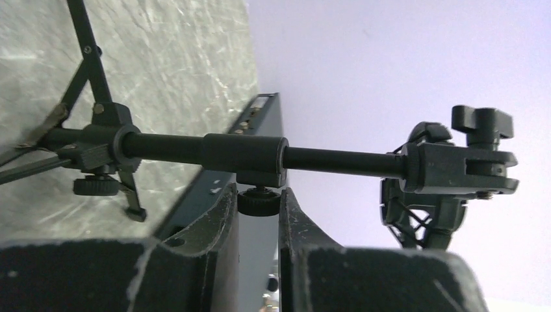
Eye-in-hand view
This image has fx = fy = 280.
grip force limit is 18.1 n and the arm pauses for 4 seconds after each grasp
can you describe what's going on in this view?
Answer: the camera looks past the dark gripper fingers at a black stand-like frame with a long round bar running across the view. there's a clamp with knobs at the right end of the bar and thin legs at the left. behind it are a grey mottled floor, a dark boxy object and a pale plain surface.
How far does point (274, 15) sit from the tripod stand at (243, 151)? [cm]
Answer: 44.2
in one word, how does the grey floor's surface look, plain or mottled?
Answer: mottled
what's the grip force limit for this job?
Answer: 18.1 n
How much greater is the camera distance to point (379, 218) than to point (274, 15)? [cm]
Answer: 31.3
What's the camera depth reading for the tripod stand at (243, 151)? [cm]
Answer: 13.8
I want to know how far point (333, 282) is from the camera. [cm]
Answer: 3.2
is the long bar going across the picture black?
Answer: yes, it's black
